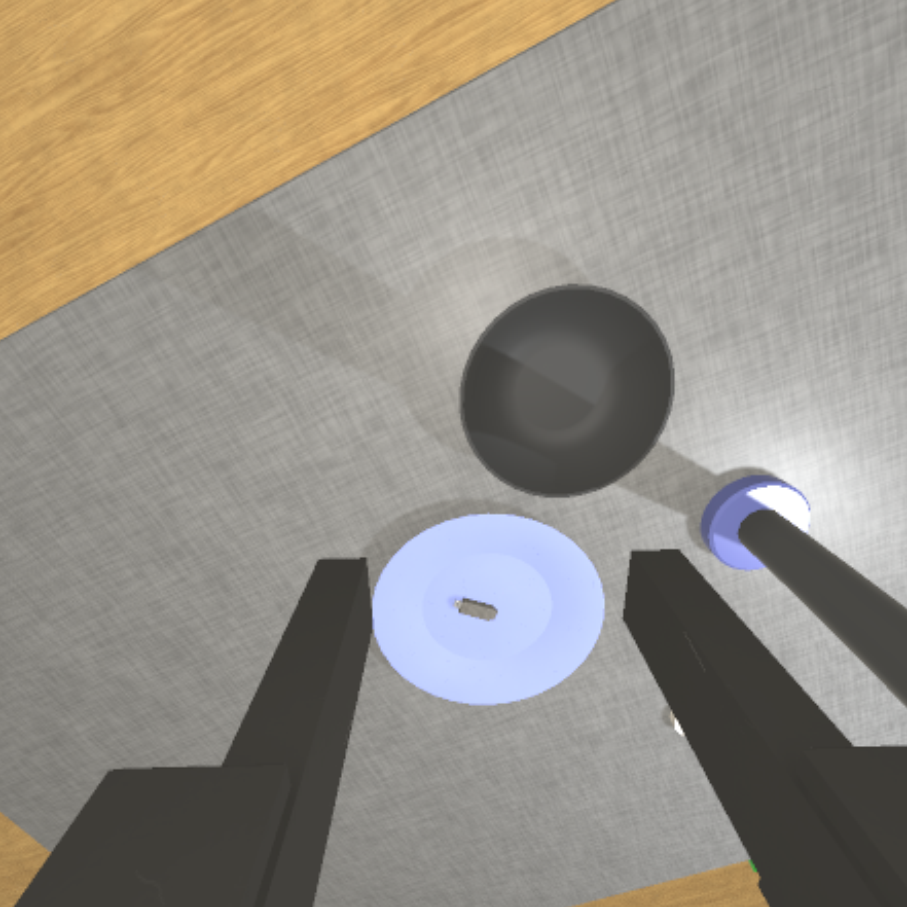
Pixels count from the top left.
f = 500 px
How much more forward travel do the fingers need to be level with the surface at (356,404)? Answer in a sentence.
The surface at (356,404) is 324 mm ahead.

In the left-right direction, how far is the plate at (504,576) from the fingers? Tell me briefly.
Roughly 44 mm right.

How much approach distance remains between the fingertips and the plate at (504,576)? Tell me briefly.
323 mm in the pointing direction.

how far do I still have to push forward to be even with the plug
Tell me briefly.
About 316 mm, forward only.

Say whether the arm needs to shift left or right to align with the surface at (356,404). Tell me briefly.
My answer: left.

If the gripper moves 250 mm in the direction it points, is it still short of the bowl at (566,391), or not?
yes

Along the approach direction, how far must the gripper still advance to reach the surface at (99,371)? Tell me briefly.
Estimated 325 mm.

